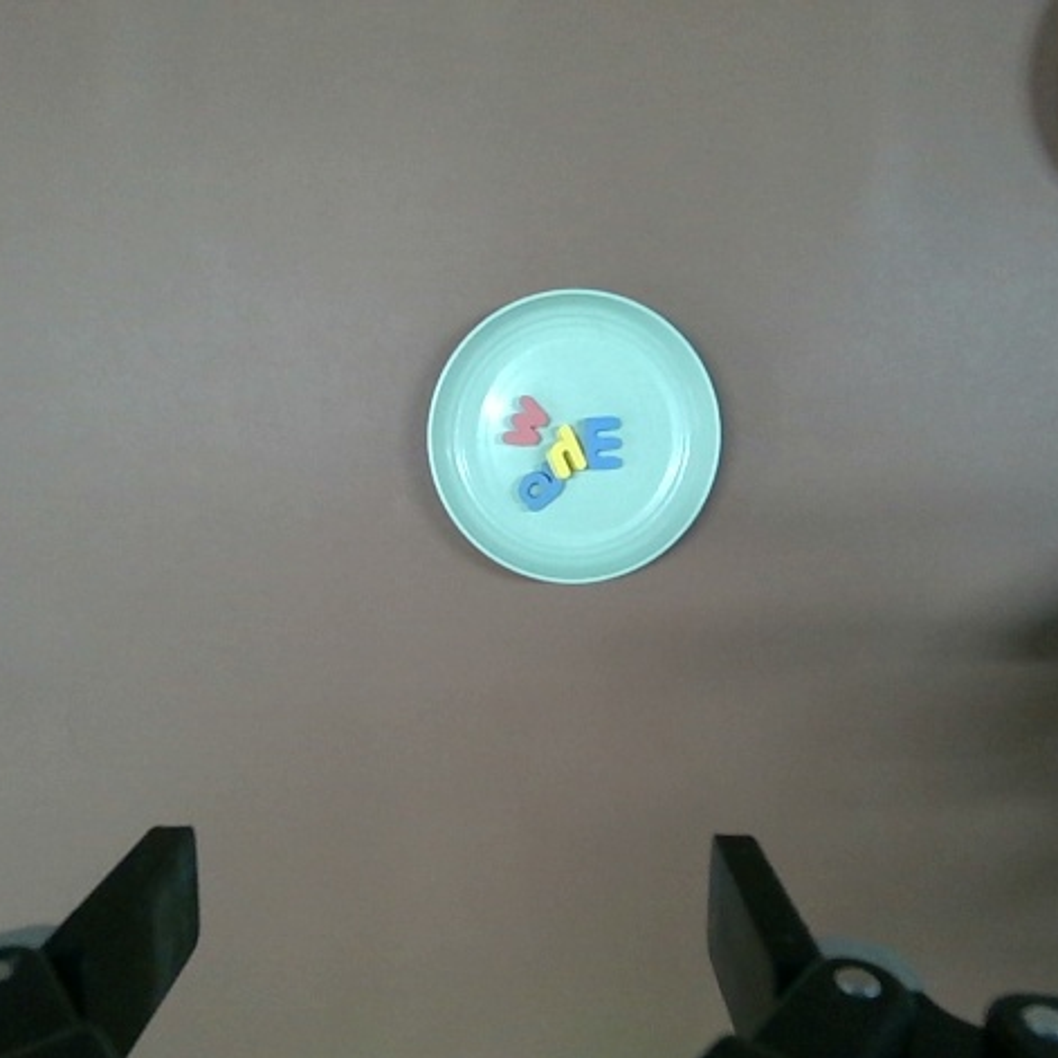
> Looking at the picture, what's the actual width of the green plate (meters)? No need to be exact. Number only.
0.20
